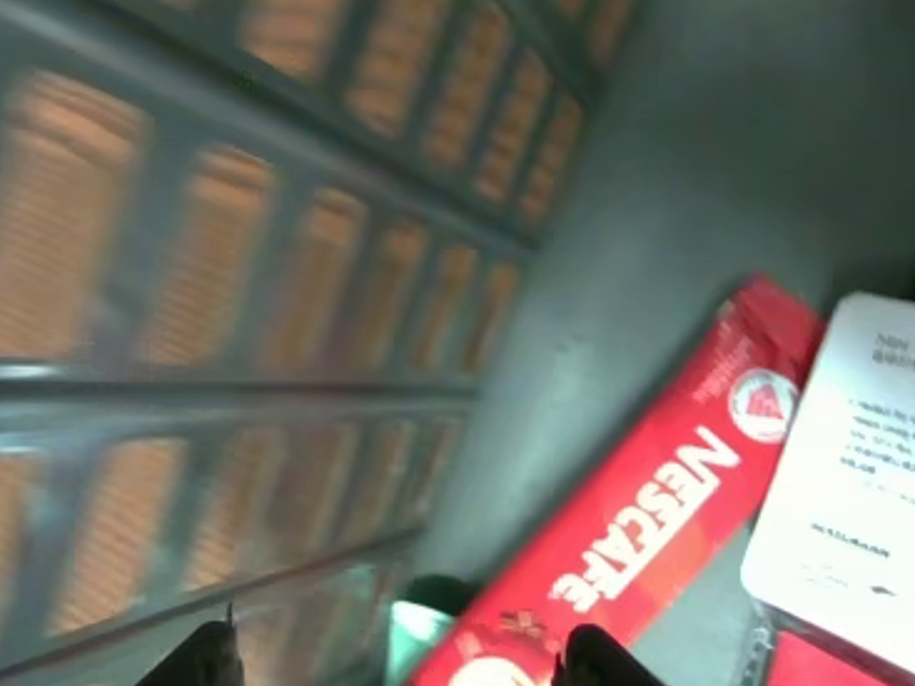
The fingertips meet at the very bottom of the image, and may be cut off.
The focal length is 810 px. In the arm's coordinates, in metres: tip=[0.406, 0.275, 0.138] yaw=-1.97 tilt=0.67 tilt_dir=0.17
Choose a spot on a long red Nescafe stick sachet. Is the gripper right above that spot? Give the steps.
Long red Nescafe stick sachet: at (607, 542)
Spot straight below the gripper: (568, 557)
Offset right in the image ≈ 0.009 m
Offset up in the image ≈ 0.004 m
Image right, in the arm's axes = (cos(yaw), sin(yaw)) = (cos(-1.97), sin(-1.97)) = (-0.389, -0.921)
Image up, in the arm's axes = (-sin(yaw), cos(yaw)) = (0.921, -0.389)
Move = offset right · image right + offset up · image up = 0.009 · (-0.389, -0.921) + 0.004 · (0.921, -0.389) = (0.000, -0.010) m
Target = tip + move = (0.406, 0.275) + (0.000, -0.010) = (0.406, 0.265) m
Length of the move = √(0.000² + (-0.010)²) = 0.010 m
Lined up (within 0.02 m)? 0.010 < 0.02, so yes
